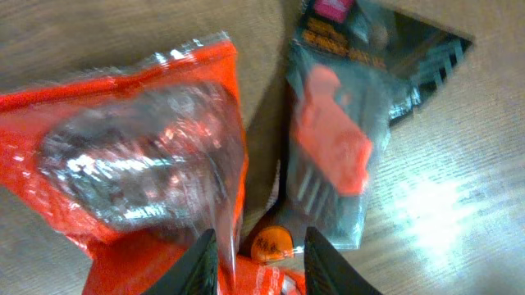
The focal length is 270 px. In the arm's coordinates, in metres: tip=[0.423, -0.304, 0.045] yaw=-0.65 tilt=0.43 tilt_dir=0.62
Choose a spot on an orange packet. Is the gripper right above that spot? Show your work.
Orange packet: pixel (123, 164)
Going straight down, the gripper lands at: (249, 205)
Error right in the image: about -0.052 m
Error up in the image: about 0.026 m
Image right, in the arm's axes = (cos(yaw), sin(yaw)) = (cos(-0.65), sin(-0.65)) = (0.796, -0.605)
Image up, in the arm's axes = (-sin(yaw), cos(yaw)) = (0.605, 0.796)
Move = error right * image right + error up * image up = -0.052 * (0.796, -0.605) + 0.026 * (0.605, 0.796) = (-0.026, 0.052) m
Goal = tip + move = (0.423, -0.304) + (-0.026, 0.052) = (0.397, -0.252) m
Distance to move = sqrt((-0.026)^2 + 0.052^2) = 0.058 m
Lined up (within 0.02 m)? 0.058 >= 0.02, so no
